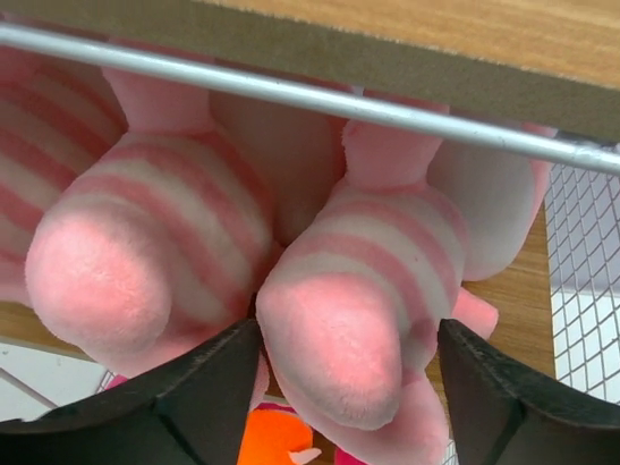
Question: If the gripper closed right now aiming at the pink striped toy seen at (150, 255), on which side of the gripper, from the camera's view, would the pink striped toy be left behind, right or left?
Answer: left

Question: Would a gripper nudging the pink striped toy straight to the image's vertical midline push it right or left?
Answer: right

